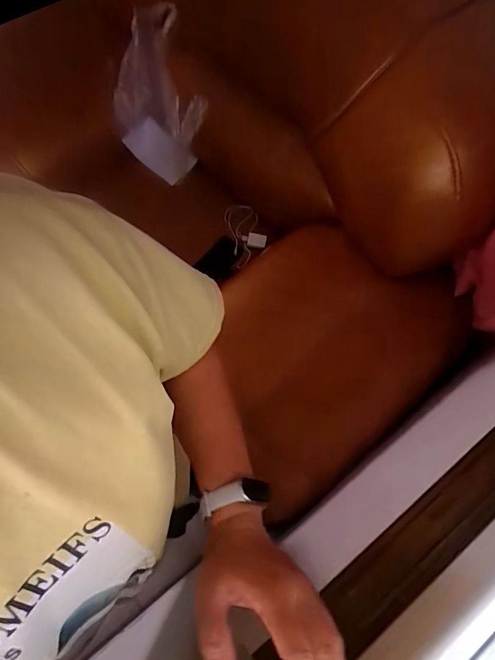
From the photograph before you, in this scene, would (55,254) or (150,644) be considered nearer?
(55,254)

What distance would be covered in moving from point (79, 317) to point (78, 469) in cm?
8.9

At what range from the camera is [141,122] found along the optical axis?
3.968 feet

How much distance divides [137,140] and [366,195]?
73.5 cm

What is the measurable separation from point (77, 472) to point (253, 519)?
176 mm

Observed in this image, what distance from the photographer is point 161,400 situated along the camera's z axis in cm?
26.9

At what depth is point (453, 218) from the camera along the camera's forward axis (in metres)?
1.074

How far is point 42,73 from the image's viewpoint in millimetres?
1266

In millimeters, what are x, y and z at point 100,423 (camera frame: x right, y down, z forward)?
(-87, 56, 230)

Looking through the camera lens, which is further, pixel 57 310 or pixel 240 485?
pixel 240 485

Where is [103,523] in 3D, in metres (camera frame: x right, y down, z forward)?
(-0.092, 0.124, 0.250)

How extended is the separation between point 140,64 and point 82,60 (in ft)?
0.828

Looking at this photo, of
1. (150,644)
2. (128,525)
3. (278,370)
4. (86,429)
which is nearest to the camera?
(86,429)

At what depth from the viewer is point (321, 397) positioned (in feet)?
2.637

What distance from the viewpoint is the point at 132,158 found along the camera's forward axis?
1.270 meters

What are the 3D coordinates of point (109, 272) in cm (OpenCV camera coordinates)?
(-8.0, -3.3, 22.6)

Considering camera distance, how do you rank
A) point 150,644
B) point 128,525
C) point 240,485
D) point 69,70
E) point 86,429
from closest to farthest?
point 86,429
point 128,525
point 240,485
point 150,644
point 69,70

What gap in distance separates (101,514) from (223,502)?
12.1 centimetres

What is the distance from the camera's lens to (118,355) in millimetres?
235

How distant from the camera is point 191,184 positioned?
1.220 m

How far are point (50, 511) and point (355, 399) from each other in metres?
0.653

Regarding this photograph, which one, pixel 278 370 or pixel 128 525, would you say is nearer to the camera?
pixel 128 525

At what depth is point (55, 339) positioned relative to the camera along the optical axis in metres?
0.204
